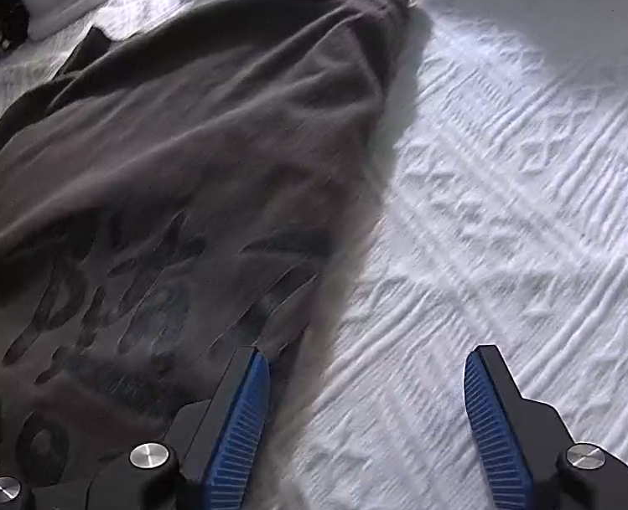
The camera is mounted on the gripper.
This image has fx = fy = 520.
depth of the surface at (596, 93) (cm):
16.4
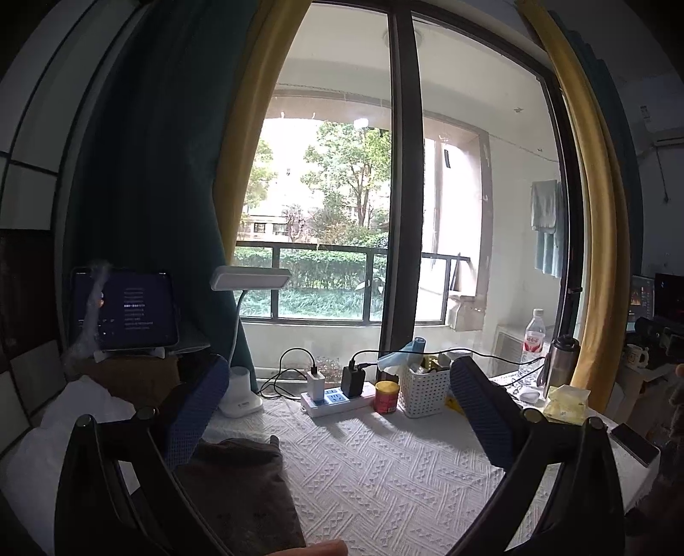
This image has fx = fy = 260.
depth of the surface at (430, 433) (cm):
44.7
